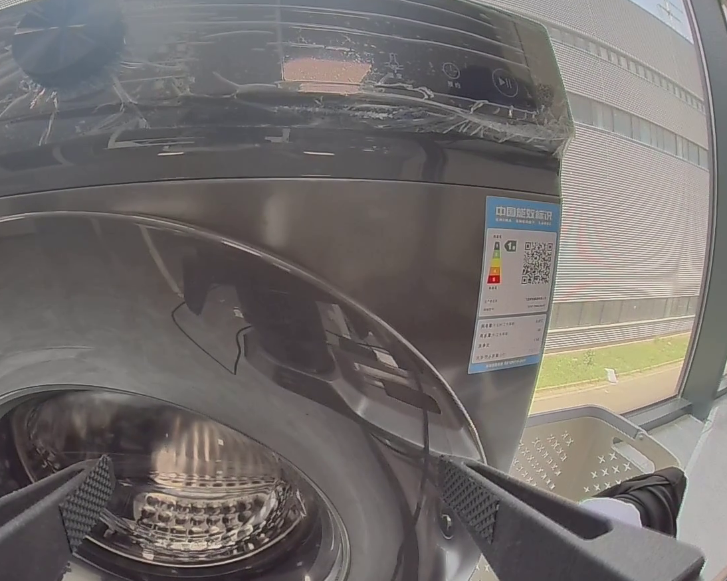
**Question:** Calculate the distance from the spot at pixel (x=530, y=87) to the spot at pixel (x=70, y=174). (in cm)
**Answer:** 32.5 centimeters

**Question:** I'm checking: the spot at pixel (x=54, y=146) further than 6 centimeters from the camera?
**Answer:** yes

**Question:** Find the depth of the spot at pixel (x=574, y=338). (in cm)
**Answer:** 106.4 centimeters

